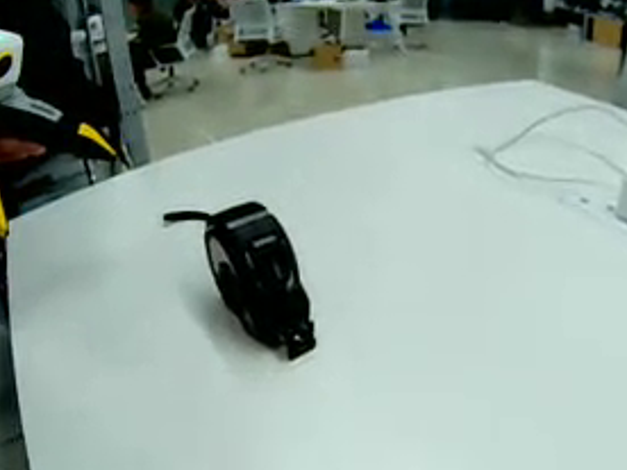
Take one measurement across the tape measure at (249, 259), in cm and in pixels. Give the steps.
Real size ≈ 11.7 cm
Endpoints: (215, 213), (314, 346)
Size in pixels = √((314 − 215)² + (346 − 213)²) = 166 px
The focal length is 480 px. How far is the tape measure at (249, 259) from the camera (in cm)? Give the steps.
Depth = focal length × real size / size in pixels = 480 × 11.7 / 166 = 33.8 cm
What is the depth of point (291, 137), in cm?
66.3
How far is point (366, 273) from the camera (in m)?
0.393
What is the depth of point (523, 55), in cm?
399.4
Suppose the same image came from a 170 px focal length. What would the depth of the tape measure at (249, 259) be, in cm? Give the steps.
Depth = focal length × real size / size in pixels = 170 × 11.7 / 166 = 12.0 cm
